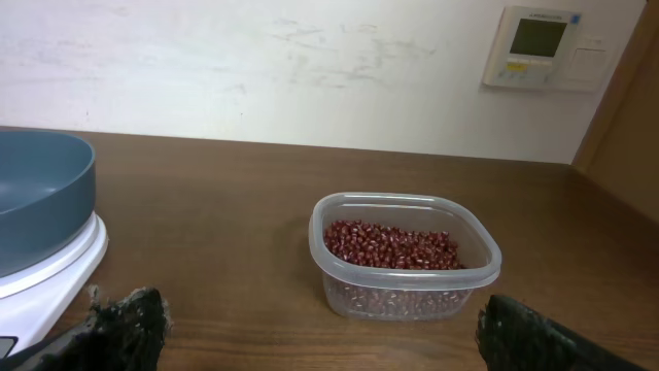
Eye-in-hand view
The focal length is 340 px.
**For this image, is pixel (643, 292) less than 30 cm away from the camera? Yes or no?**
No

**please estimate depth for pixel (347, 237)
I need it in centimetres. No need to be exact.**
32 cm

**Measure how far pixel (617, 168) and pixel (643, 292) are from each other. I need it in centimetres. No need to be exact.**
32 cm

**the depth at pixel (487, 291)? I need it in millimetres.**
345 mm

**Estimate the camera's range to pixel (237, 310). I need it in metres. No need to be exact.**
0.29 m

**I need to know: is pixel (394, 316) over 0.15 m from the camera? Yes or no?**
Yes

